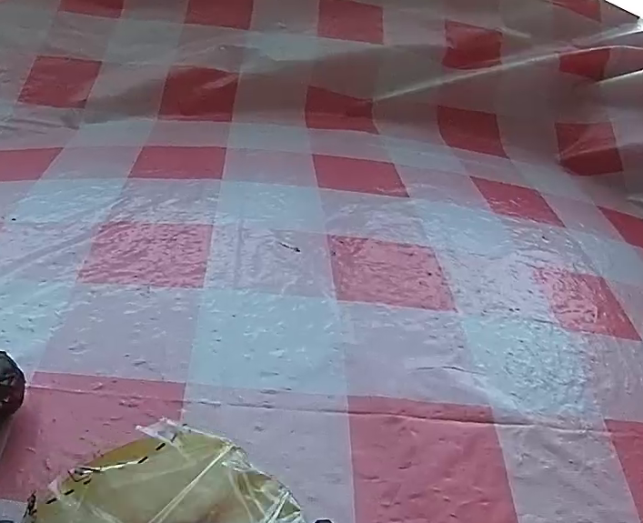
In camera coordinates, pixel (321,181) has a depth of 34 cm.
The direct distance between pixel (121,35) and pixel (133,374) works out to 36 cm.
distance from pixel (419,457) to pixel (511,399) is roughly 5 cm
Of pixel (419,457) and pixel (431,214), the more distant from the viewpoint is pixel (431,214).
